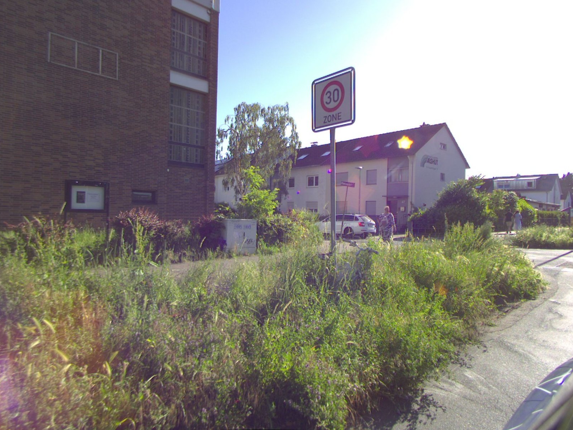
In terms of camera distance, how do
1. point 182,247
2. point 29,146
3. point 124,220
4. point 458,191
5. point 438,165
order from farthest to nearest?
point 438,165 → point 458,191 → point 29,146 → point 182,247 → point 124,220

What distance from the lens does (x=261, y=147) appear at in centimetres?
3255

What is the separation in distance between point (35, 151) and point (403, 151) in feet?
87.6

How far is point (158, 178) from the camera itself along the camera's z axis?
1316 centimetres

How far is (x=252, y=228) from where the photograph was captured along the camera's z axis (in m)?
10.9

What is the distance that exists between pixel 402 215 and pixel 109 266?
26.8 metres

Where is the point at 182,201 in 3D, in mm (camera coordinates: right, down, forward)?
(-4163, -518, 13953)

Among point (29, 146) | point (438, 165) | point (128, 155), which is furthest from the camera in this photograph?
point (438, 165)

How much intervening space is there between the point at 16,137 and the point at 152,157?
419cm

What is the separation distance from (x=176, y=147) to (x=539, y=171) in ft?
285

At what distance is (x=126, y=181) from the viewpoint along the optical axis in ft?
40.4

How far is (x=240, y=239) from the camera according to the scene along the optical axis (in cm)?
1057

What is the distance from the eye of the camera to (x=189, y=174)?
46.4ft

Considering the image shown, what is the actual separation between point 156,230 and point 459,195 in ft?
72.8

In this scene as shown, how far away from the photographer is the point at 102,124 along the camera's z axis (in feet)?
38.3

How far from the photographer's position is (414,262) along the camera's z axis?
612cm

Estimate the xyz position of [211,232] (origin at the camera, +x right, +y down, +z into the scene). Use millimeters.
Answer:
(-2167, 478, 10151)

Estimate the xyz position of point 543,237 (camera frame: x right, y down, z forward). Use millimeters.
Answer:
(12279, 1050, 17976)

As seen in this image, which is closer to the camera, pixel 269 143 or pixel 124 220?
pixel 124 220

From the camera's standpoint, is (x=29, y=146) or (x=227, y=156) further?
(x=227, y=156)

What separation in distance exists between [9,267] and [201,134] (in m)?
9.30

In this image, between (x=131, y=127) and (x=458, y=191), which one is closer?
(x=131, y=127)

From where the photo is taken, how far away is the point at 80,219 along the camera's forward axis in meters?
11.3
